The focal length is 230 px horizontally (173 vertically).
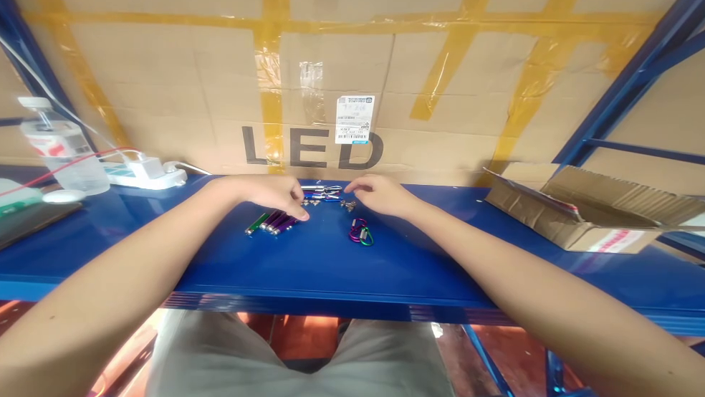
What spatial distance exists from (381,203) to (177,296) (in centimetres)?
45.6

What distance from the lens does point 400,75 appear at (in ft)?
1.426

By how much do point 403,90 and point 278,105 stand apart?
0.256 metres

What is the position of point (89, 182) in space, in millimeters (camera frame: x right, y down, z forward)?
(-520, -42, 367)

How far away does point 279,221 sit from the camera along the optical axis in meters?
0.356

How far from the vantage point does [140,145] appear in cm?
46.4

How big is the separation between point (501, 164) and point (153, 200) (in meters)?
0.823

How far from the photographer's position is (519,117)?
0.530 meters

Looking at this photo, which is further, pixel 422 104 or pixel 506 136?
pixel 506 136

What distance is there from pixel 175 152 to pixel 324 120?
380 millimetres

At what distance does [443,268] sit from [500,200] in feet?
0.899

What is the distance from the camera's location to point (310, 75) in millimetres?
418

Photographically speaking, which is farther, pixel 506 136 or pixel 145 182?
pixel 506 136

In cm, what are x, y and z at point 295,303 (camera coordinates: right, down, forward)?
(-11.6, 27.1, 44.1)

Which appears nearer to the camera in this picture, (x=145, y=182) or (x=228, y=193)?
(x=228, y=193)

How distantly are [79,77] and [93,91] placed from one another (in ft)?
0.103

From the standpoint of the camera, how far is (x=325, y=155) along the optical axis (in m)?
0.539

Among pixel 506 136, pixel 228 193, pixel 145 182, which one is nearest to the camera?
pixel 228 193

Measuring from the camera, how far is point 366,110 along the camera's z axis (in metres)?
0.476

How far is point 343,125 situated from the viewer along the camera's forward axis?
494 mm

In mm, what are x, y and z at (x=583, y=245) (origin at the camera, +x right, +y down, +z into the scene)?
(330, 90, 394)

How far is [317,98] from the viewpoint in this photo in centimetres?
45.0

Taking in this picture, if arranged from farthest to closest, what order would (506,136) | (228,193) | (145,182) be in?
(506,136) > (145,182) > (228,193)
